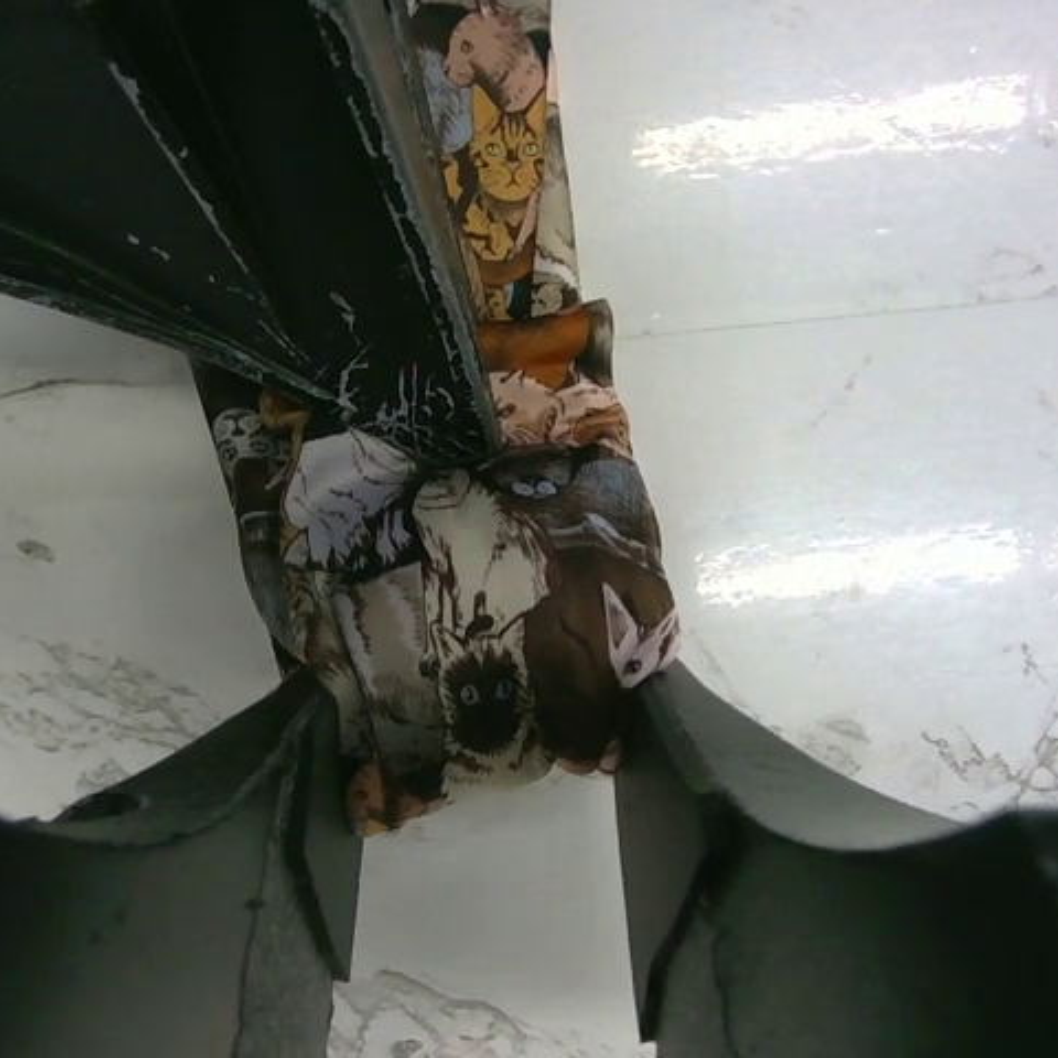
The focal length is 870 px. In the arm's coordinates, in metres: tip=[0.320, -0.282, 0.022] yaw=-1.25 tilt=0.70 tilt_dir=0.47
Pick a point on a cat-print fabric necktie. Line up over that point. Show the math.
Cat-print fabric necktie: at (479, 611)
Where the gripper would land: (494, 641)
Error right in the image ≈ 0.001 m
Error up in the image ≈ 0.012 m
Image right, in the arm's axes = (cos(yaw), sin(yaw)) = (cos(-1.25), sin(-1.25)) = (0.315, -0.949)
Image up, in the arm's axes = (-sin(yaw), cos(yaw)) = (0.949, 0.315)
Move = error right * image right + error up * image up = 0.001 * (0.315, -0.949) + 0.012 * (0.949, 0.315) = (0.012, 0.003) m
New position = tip + move = (0.320, -0.282) + (0.012, 0.003) = (0.332, -0.279) m
Length of the move = sqrt(0.012^2 + 0.003^2) = 0.012 m
Lined up to begin with (within 0.02 m)? 0.012 < 0.02, so yes
